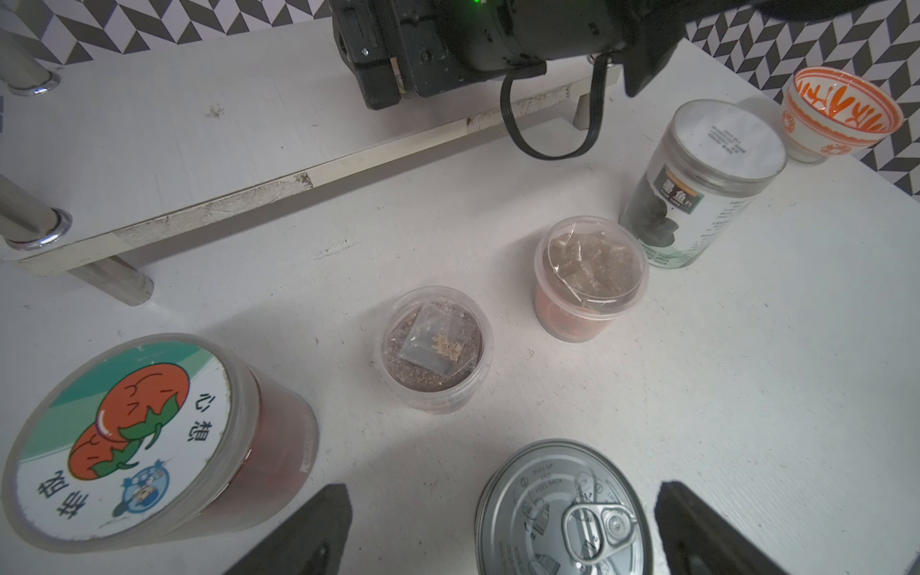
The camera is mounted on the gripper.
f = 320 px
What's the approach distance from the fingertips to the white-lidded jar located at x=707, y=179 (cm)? 17.9 cm.
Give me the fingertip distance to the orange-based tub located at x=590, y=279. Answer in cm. 15.6 cm.
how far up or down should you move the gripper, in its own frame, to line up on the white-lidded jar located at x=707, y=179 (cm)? 6.1 cm up.
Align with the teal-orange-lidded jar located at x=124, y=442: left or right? Left.
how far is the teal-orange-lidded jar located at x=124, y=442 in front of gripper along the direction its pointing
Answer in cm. 3.4 cm.
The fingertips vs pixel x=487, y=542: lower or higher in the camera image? Higher.
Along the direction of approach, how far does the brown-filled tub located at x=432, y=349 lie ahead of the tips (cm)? 9.5 cm.
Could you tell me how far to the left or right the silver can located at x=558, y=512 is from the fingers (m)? 0.031 m to the right.
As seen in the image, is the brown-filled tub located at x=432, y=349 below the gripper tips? No.
